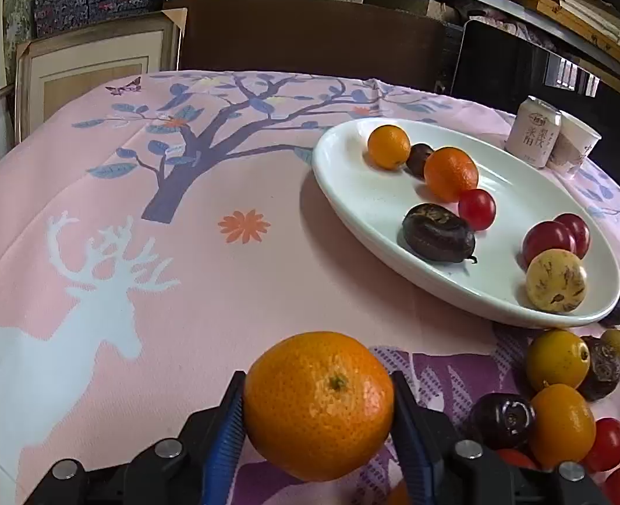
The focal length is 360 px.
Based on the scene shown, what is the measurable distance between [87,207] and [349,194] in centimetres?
18.9

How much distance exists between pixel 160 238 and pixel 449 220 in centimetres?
17.7

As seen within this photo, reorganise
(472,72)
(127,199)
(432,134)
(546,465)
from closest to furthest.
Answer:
(546,465) → (127,199) → (432,134) → (472,72)

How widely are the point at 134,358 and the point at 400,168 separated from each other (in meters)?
0.254

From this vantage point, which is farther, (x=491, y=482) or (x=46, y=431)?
(x=46, y=431)

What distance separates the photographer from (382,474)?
12.0cm

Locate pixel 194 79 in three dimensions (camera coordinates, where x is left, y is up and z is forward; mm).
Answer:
(167, 256, 462)

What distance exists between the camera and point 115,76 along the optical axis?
91.4 cm

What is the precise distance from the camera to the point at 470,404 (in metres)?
0.147

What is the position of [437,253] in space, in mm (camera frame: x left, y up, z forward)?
(-74, 0, 199)

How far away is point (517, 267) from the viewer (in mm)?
221

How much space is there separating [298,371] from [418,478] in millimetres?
42

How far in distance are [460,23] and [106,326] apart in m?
1.393

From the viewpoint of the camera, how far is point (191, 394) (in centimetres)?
13.6

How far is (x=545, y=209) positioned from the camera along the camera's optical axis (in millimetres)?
287

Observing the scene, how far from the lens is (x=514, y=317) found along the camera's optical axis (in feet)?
0.491

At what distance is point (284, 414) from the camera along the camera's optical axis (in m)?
0.086

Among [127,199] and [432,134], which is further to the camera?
[432,134]

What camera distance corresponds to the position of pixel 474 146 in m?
0.332

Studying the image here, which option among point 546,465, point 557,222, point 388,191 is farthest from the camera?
point 388,191

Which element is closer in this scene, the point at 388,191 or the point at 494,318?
the point at 494,318

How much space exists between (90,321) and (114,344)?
21 mm

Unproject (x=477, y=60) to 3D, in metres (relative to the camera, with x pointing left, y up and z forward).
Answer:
(-0.511, 0.614, 0.920)
